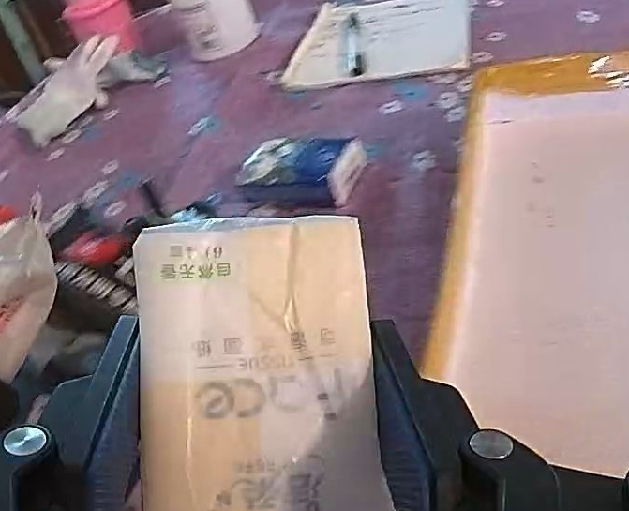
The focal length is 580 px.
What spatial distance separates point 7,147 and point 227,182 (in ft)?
1.181

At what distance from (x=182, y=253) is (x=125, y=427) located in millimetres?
36

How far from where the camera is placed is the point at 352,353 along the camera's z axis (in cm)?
10.8

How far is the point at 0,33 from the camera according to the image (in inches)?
62.68

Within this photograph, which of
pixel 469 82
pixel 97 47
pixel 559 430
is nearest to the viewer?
pixel 559 430

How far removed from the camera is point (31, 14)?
1435 millimetres

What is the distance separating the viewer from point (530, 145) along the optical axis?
1.157ft

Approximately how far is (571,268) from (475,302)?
0.174 feet

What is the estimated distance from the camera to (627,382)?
0.716 feet

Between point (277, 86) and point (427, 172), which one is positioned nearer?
point (427, 172)

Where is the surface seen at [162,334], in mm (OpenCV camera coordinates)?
(-28, 15, 105)

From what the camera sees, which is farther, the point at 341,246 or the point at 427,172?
the point at 427,172

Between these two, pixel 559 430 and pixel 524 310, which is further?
pixel 524 310

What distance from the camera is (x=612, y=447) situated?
201mm

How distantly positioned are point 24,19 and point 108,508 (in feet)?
5.785

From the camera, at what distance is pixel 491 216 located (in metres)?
0.319

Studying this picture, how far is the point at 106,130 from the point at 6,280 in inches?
19.15

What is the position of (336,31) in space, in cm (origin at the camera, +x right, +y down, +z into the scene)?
(2.7, -23.9, 58.6)

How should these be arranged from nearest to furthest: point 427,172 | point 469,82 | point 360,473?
point 360,473 < point 427,172 < point 469,82

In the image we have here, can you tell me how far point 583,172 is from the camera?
0.320m

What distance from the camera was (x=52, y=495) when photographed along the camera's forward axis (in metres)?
0.068

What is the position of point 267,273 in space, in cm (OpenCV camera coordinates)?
(-0.9, 0.3, 11.0)

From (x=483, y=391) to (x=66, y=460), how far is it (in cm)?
20.3
